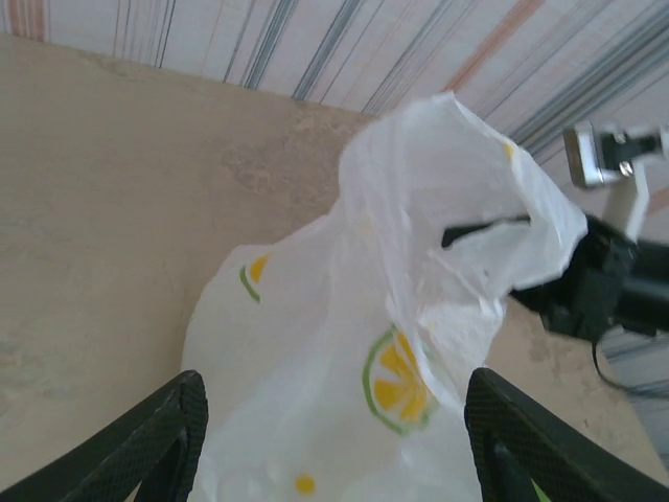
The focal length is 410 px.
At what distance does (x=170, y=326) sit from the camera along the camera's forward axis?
387mm

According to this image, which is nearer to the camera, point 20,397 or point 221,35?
point 20,397

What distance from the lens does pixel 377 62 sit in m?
0.63

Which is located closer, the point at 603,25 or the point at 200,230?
the point at 200,230

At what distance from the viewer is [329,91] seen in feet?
2.15

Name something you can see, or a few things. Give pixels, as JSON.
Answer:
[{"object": "bag", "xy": [345, 345]}]

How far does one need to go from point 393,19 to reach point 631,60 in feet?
1.61

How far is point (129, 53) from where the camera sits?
50.9 cm

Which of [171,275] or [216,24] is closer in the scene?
[171,275]

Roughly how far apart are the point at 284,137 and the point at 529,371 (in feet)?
1.66

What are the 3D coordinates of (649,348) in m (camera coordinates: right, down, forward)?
(0.577, 0.181, 0.728)

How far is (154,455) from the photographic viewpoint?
7.4 centimetres

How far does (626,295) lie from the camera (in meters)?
0.24

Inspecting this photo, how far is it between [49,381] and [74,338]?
1.47 inches

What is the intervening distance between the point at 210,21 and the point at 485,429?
0.55 meters

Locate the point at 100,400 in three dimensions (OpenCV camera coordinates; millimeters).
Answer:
(-188, 124, 330)

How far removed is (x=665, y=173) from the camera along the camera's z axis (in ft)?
2.32

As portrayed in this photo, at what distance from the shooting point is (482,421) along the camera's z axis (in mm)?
86
